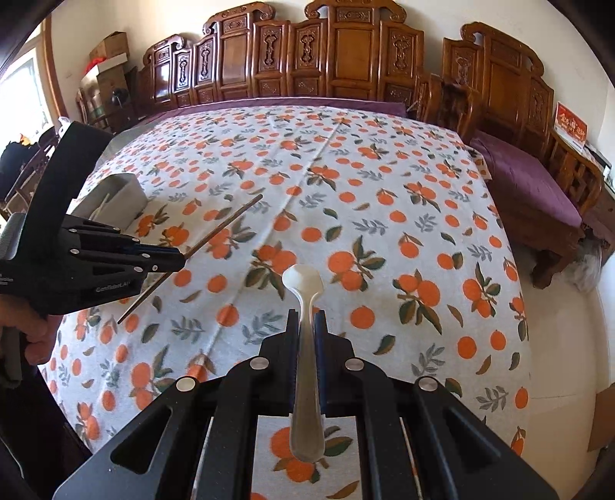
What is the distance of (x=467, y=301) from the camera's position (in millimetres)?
188

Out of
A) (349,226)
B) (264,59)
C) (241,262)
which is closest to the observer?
(241,262)

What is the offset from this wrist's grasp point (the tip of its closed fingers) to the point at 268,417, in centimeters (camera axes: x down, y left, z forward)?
(7.7, 2.8, 1.2)

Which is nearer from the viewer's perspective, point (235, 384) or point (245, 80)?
point (235, 384)

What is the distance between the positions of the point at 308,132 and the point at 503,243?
0.400 m

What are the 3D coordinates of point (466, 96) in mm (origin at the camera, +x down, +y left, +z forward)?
(-500, -492, 466)

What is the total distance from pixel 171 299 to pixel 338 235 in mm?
184

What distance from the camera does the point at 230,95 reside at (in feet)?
3.827

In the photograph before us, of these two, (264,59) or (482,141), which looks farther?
(264,59)

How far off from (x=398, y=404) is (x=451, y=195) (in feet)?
1.054

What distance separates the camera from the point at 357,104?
2.929ft

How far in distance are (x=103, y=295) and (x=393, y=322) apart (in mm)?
213

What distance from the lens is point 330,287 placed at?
0.684ft

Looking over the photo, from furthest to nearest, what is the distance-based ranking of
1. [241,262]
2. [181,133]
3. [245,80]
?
[245,80] > [181,133] > [241,262]

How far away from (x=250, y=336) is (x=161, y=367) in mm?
88

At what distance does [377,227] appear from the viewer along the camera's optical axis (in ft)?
0.825

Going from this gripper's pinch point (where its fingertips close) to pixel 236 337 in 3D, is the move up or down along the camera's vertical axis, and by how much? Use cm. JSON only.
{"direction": "down", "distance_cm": 2.8}

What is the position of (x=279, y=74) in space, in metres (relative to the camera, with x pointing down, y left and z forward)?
(-1.027, 0.147, 1.014)

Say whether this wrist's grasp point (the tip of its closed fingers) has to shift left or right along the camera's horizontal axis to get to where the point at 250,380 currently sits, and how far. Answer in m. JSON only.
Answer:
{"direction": "left", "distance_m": 0.019}

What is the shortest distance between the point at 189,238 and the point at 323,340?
225mm

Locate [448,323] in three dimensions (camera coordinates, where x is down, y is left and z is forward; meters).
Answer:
(0.057, -0.126, 0.177)

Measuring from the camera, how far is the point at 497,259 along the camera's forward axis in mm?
216

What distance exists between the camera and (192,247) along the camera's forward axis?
248mm

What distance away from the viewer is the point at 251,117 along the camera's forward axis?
52.8cm

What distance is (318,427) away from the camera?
8.0 centimetres

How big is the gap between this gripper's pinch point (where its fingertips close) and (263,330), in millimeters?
70

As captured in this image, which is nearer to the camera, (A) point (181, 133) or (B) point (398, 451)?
(B) point (398, 451)
